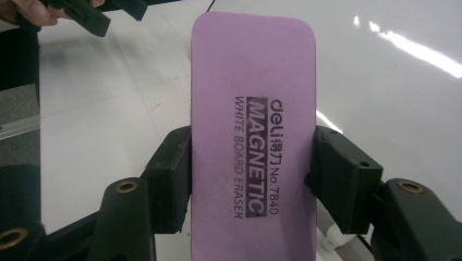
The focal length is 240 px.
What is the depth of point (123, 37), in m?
0.378
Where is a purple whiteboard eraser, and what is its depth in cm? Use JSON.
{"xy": [254, 60], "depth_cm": 8.8}
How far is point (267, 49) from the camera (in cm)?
8.8
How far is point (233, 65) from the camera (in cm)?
8.8
